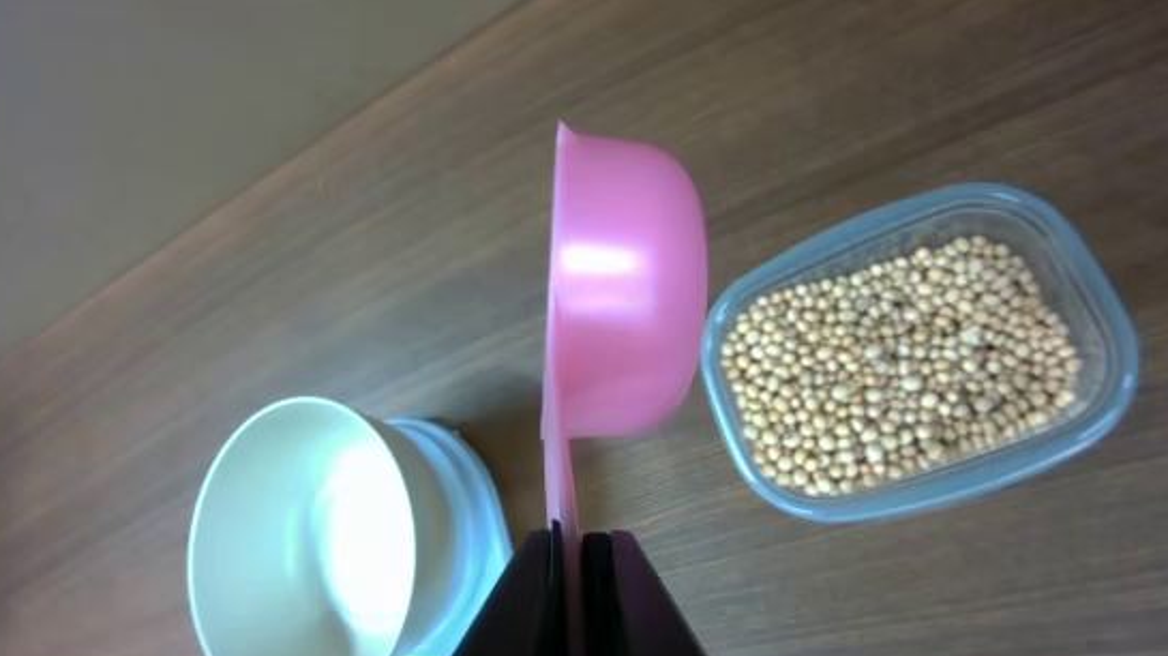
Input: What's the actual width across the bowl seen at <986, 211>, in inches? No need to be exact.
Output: 6 in.
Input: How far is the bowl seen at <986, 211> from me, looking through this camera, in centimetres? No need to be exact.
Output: 29 cm.
